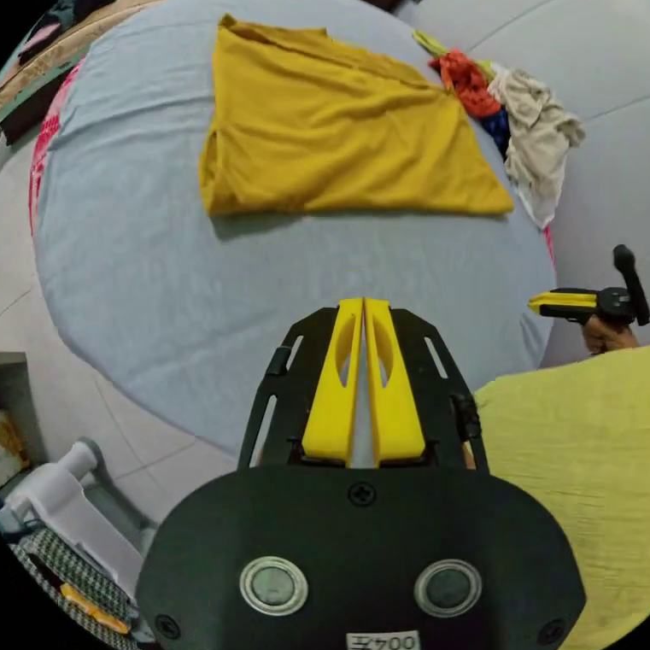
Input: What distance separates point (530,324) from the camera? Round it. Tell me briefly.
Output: That's 45 cm.
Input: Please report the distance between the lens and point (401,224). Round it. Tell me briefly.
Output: Approximately 31 cm.
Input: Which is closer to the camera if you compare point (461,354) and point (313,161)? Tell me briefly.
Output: It's point (313,161).
